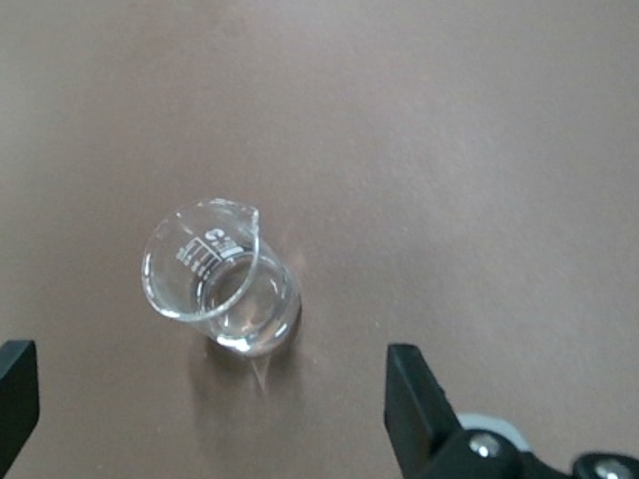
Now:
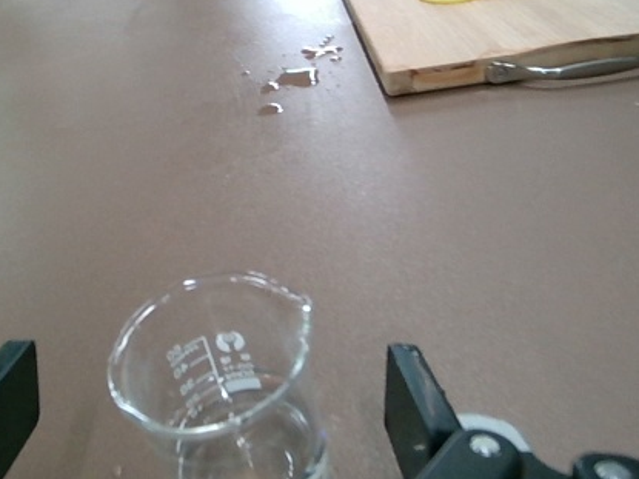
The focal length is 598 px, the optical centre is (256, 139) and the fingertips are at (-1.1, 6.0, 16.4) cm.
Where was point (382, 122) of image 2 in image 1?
out of view
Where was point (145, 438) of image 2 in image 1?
[181, 323]
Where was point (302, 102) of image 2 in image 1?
out of view
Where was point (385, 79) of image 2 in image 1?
out of view
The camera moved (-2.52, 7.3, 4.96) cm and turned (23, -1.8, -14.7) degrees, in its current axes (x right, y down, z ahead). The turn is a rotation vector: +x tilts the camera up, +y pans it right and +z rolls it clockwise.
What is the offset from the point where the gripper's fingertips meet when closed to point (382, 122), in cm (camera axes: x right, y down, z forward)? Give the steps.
Match in image 1: out of view, so can't triangulate
Depth: about 35.1 cm
Right of the camera = (x - centre x) * depth / focal length = (382 - 256) * 35.1 / 598 = 7.4 cm
Down from the camera = (y - centre y) * depth / focal length = (122 - 139) * 35.1 / 598 = -1.0 cm
Offset = (right, down, depth) - fingertips = (7.4, -1.0, 35.1) - (-1.1, 6.0, 16.4) = (8.5, -7.0, 18.7) cm
Between the fingers? no
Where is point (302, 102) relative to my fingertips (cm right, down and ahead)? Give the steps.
Match in image 1: out of view, so can't triangulate
Depth: about 39.6 cm
Right of the camera = (x - centre x) * depth / focal length = (302 - 256) * 39.6 / 598 = 3.0 cm
Down from the camera = (y - centre y) * depth / focal length = (102 - 139) * 39.6 / 598 = -2.5 cm
Offset = (right, down, depth) - fingertips = (3.0, -2.5, 39.6) - (-1.1, 6.0, 16.4) = (4.1, -8.5, 23.2) cm
Between the fingers? no
